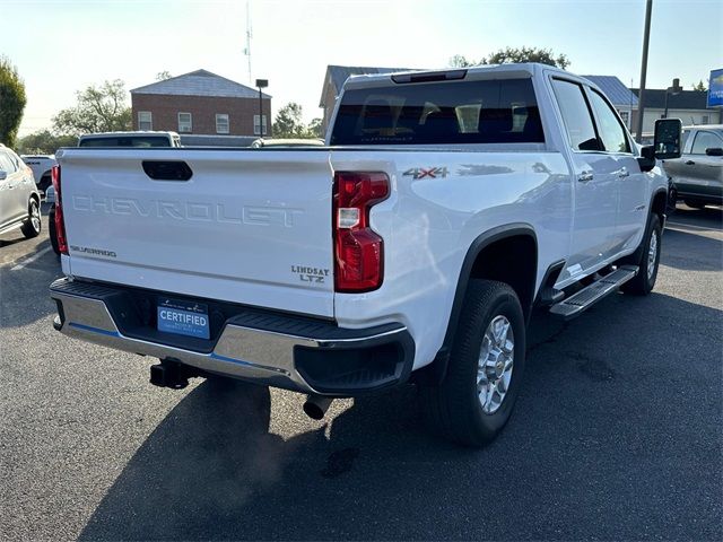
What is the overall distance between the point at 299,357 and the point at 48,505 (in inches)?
58.0

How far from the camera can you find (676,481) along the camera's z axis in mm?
3125

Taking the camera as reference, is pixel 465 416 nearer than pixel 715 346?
Yes

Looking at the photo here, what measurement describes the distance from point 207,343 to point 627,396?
281cm

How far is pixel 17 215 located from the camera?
10.5 meters

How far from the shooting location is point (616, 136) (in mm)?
5586

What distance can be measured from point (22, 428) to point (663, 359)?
4.52 m

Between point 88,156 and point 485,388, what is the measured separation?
8.01 feet

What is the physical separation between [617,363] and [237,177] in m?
3.43

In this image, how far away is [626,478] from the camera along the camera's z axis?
3.15m

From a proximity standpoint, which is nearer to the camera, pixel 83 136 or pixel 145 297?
pixel 145 297

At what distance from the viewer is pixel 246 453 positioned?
3.42 m

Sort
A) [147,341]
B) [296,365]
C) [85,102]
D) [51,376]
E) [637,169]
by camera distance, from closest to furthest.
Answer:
1. [296,365]
2. [147,341]
3. [51,376]
4. [637,169]
5. [85,102]

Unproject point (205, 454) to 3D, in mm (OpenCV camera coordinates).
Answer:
(-854, 1002, 3420)

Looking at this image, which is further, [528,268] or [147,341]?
[528,268]

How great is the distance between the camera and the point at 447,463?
3.31m

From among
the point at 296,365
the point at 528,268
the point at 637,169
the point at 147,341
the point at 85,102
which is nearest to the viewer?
the point at 296,365

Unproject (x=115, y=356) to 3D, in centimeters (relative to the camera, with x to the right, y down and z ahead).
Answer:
(-194, 67, 495)

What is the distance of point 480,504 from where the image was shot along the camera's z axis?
293 cm

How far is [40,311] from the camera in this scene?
6.35m

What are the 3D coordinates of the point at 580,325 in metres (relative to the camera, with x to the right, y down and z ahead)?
(2.02, 0.51, 5.80)

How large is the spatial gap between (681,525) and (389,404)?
5.88 feet

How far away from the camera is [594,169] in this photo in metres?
4.62
